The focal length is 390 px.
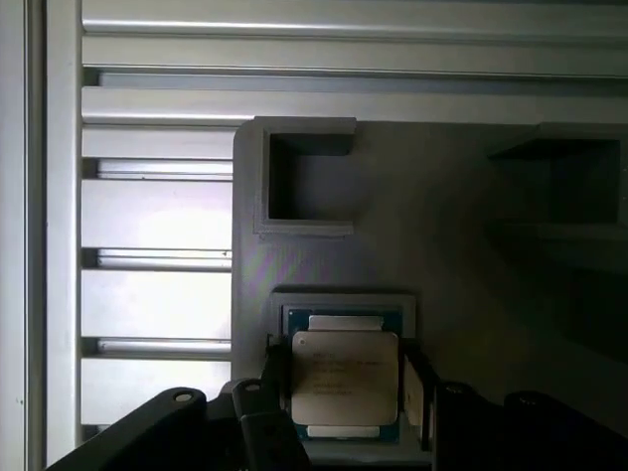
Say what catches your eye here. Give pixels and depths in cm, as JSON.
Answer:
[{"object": "grey fixture", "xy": [473, 255], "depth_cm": 16.7}, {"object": "cpu", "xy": [346, 379], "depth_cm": 15.3}, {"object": "square pocket", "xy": [307, 179], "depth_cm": 16.5}]

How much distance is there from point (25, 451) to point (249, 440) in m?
0.15

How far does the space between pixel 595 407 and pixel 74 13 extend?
284 mm

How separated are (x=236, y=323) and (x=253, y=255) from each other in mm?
30

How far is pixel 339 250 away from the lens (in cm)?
16.5

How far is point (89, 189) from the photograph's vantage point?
17.0 cm

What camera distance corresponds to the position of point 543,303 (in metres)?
0.17

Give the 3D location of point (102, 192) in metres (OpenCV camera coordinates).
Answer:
(-0.092, -0.019, 0.170)

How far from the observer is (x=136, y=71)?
0.559 feet

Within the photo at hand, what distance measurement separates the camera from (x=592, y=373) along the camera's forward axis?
169 millimetres

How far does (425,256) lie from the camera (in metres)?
0.17

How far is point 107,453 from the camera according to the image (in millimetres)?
79

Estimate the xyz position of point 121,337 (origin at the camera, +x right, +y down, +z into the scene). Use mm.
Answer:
(-85, 45, 172)

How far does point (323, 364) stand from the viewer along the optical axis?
15.4 cm

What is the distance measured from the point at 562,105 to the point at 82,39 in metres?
0.21
